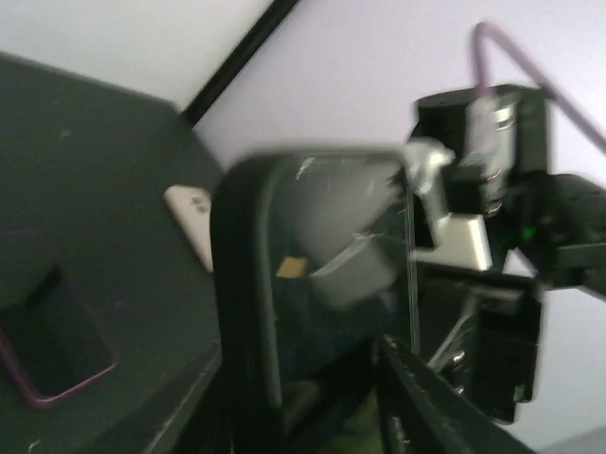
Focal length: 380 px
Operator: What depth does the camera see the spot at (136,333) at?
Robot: approx. 14.1 inches
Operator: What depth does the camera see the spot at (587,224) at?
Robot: approx. 8.2 inches
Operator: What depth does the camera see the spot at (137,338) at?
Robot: approx. 14.0 inches
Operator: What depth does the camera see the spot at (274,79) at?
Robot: approx. 30.0 inches
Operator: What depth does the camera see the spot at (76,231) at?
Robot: approx. 15.2 inches
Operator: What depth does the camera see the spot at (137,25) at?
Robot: approx. 22.9 inches
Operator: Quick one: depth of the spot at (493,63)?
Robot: approx. 24.0 inches
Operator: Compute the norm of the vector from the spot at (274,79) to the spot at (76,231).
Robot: approx. 20.3 inches
